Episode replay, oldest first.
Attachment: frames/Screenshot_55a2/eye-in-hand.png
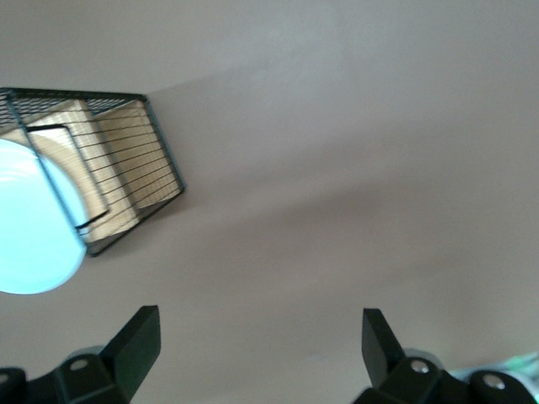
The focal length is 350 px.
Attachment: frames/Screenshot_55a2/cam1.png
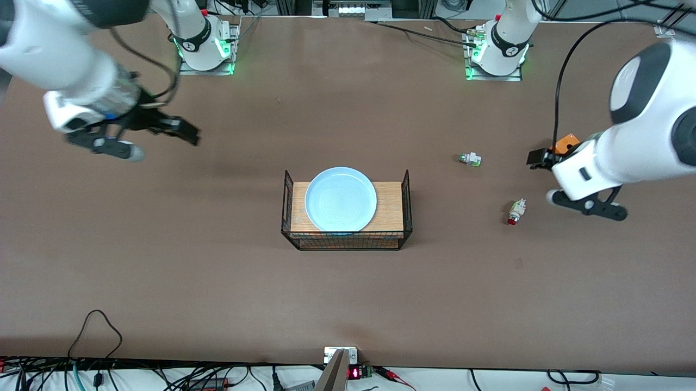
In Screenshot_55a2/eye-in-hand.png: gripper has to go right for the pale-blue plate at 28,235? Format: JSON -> {"answer": false}
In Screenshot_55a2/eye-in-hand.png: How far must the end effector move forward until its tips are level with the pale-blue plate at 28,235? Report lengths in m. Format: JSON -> {"answer_m": 0.232}
